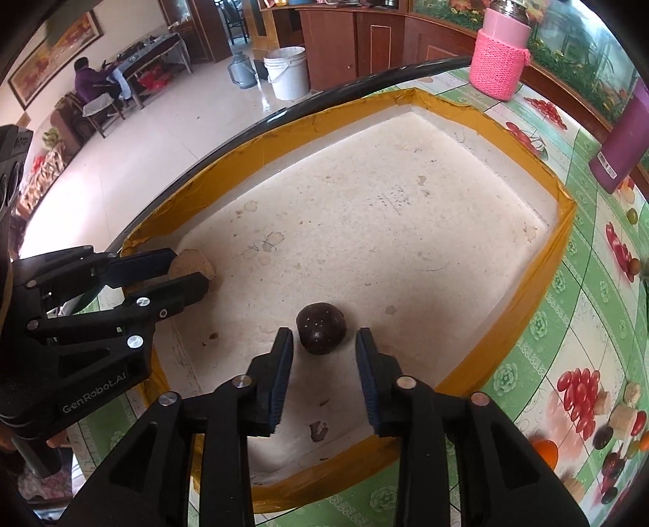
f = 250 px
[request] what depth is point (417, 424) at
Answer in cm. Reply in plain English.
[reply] The depth of point (417, 424) is 5.7 cm.
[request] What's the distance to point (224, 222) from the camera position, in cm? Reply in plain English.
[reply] Along the camera's viewing axis, point (224, 222) is 17.5 cm out.
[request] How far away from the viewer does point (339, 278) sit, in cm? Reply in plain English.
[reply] The estimated depth of point (339, 278) from the camera is 15.1 cm.
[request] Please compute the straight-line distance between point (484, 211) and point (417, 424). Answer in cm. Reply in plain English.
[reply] Point (484, 211) and point (417, 424) are 16.7 cm apart.
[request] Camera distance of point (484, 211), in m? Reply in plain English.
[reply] The camera is separated from point (484, 211) by 0.159 m.
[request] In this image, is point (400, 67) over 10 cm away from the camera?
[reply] yes
